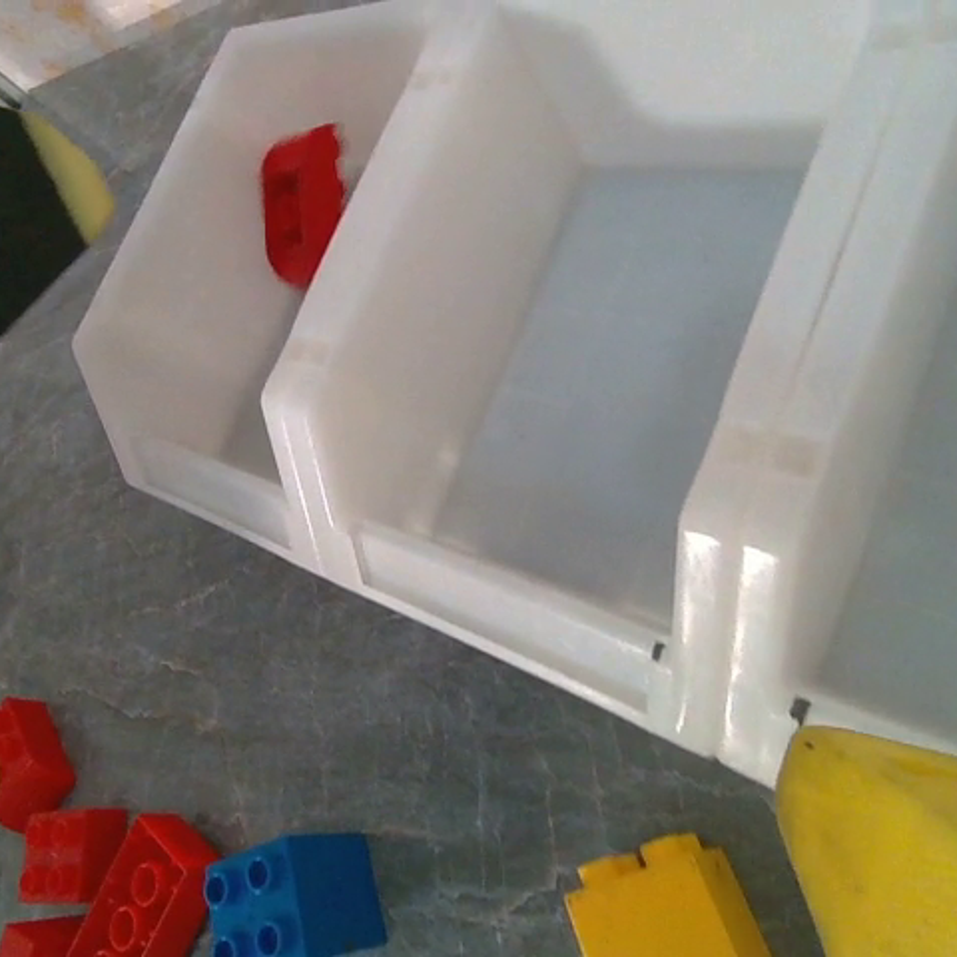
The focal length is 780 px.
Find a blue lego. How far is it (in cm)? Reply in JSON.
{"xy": [300, 904], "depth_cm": 20.7}
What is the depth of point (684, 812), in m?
0.20
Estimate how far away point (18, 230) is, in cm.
17.7
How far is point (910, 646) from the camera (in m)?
0.18
